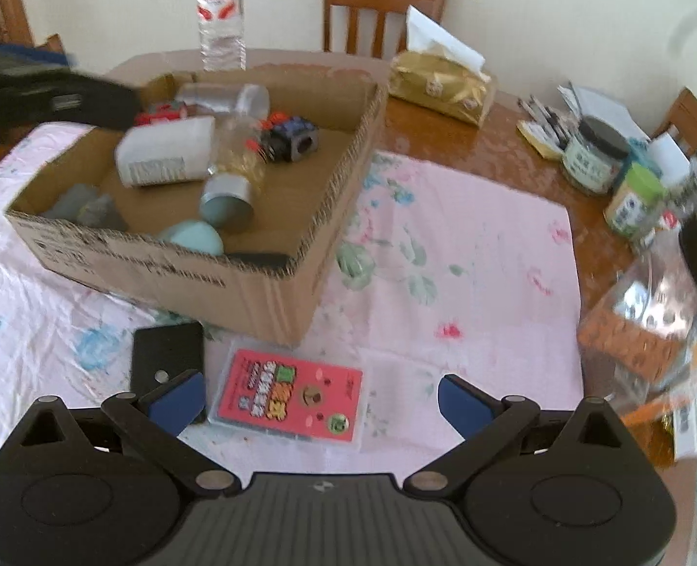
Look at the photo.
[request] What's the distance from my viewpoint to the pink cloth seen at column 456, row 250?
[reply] 281 millimetres
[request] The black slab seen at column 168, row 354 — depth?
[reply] 204 millimetres
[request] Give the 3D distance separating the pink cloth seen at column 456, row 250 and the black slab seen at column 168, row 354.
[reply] 225 millimetres
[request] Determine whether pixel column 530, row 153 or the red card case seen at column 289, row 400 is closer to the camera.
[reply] The red card case seen at column 289, row 400
